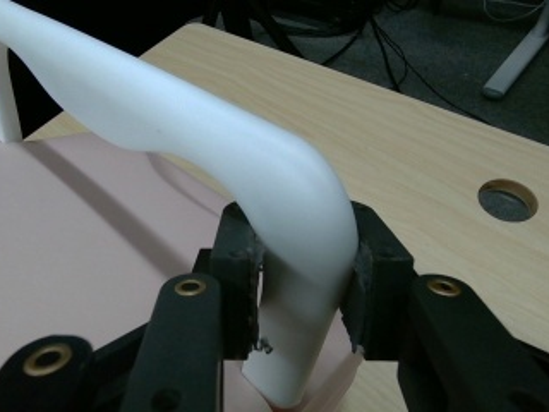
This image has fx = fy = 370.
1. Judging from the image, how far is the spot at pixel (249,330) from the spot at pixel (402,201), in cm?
Roughly 32.0 centimetres.
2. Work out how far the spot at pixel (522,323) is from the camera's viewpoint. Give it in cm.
Roughly 29.3 centimetres.
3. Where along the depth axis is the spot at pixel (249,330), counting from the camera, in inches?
Roughly 3.1 inches.
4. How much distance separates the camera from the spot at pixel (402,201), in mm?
Roughly 369 millimetres.
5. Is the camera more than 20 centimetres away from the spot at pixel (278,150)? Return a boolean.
False
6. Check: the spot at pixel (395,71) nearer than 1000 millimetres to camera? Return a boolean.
False
